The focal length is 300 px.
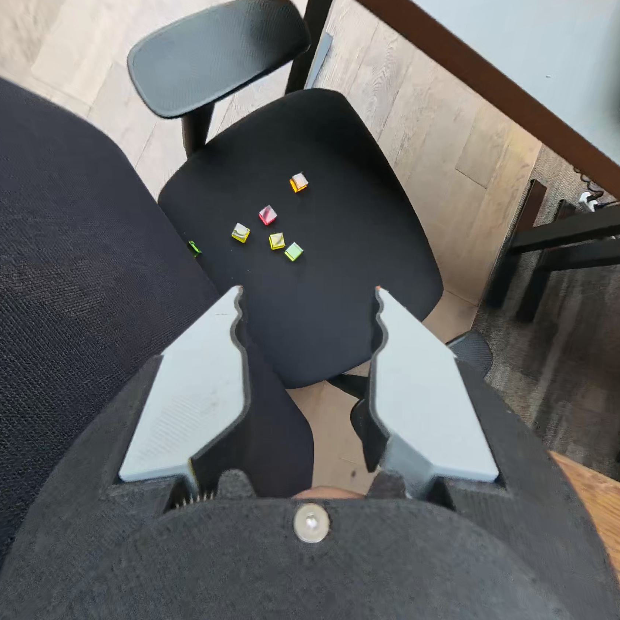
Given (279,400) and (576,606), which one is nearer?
(576,606)

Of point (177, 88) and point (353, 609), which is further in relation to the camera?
point (177, 88)

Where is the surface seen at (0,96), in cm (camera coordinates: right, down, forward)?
(-21.3, -14.7, 21.0)

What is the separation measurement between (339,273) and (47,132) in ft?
1.480

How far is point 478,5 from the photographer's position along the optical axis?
0.984ft

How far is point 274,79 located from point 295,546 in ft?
4.150

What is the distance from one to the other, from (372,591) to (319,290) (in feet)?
1.822

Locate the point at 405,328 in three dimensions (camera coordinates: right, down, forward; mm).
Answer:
(34, 7, 104)

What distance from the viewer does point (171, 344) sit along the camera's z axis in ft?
0.313

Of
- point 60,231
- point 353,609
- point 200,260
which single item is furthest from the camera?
point 200,260

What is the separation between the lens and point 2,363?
0.131 m

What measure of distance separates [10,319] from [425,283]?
2.070ft

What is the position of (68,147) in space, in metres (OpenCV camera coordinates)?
(-0.200, -0.134, 0.251)

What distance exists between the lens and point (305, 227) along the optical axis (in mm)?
582

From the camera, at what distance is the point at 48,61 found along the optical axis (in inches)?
33.90

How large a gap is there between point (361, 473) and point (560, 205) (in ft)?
4.640

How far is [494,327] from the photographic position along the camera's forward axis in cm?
125.4

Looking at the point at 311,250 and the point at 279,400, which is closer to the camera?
the point at 279,400

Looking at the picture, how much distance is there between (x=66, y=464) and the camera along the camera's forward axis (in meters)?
0.061

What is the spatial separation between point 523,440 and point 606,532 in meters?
0.812

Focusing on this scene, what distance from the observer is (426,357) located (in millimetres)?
91

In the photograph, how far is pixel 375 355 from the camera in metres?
0.097

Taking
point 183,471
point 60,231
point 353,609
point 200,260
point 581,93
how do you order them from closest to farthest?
point 353,609, point 183,471, point 60,231, point 581,93, point 200,260
